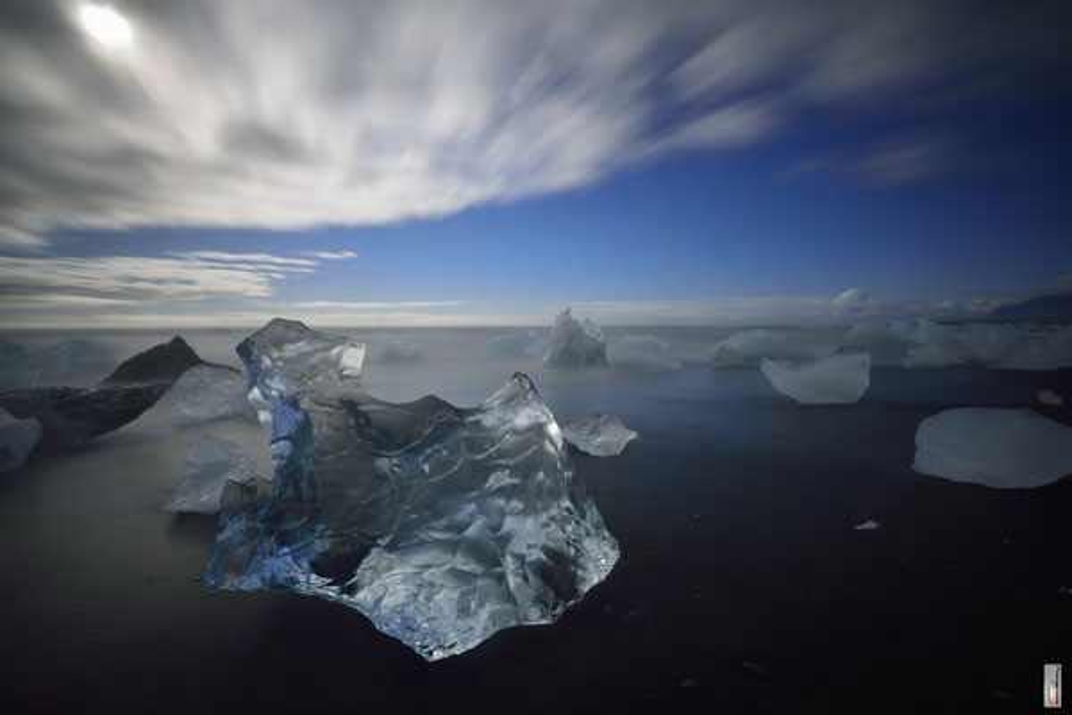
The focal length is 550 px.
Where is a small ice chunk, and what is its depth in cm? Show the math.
Location: (820, 378)
Edge pixels: (769, 379), (869, 378)
Size in the image = √((869 − 769)² + (379 − 378)²) = 100 px
Actual size ≈ 78.0 cm
Depth = focal length × actual size ÷ size in the image = 550 × 78.0 ÷ 100 = 429.0 cm
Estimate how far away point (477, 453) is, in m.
1.954
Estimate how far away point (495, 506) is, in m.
1.792
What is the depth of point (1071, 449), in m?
2.329
